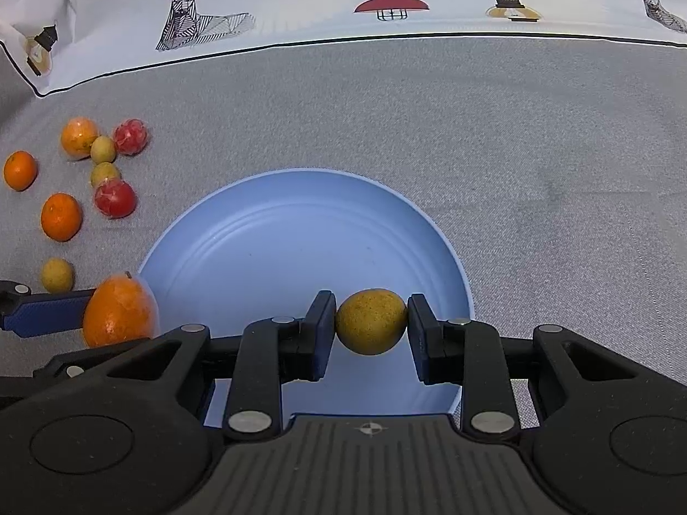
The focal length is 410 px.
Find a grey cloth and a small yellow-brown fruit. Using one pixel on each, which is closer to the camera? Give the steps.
Grey cloth: pixel (596, 166), depth ≈ 28.2 cm
Small yellow-brown fruit: pixel (370, 321), depth ≈ 12.7 cm
Compare the depths: 12.7 < 28.2
Closer: small yellow-brown fruit
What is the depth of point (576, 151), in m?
0.29
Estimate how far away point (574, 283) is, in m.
0.23
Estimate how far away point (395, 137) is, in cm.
30.9
